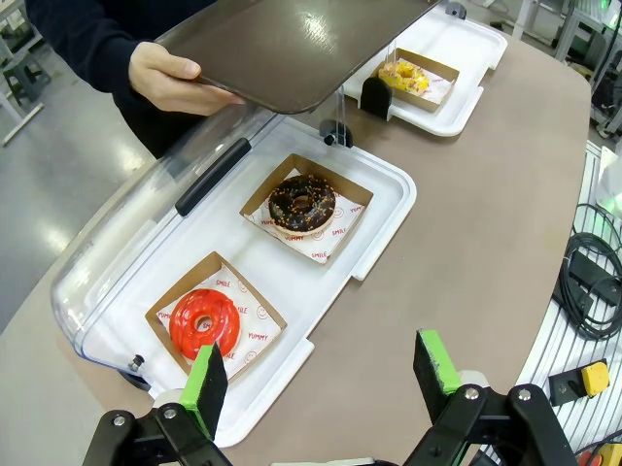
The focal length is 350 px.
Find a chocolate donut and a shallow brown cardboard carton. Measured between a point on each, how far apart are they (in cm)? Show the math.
Chocolate donut: pixel (301, 204), depth ≈ 48.4 cm
Shallow brown cardboard carton: pixel (212, 262), depth ≈ 45.5 cm
Difference in the image plane ≈ 14.2 cm
Depth difference = 48.4 − 45.5 = 2.9 cm
Total distance = √(difference in the image plane² + depth difference²) = √(14.2² + 2.9²) = 14.5 cm
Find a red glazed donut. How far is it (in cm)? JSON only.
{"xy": [199, 305], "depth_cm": 41.9}
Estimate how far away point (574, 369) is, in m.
0.493
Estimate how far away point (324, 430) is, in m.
0.379
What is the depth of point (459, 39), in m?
0.706
